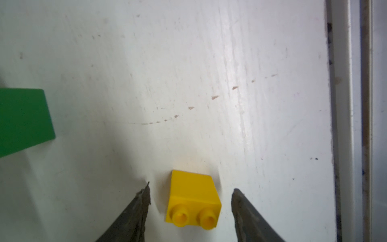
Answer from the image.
Operator: Please report the distance between the fingertips and the tipped small yellow brick at column 193, row 199. Answer in cm.
Robot: approximately 1.9 cm
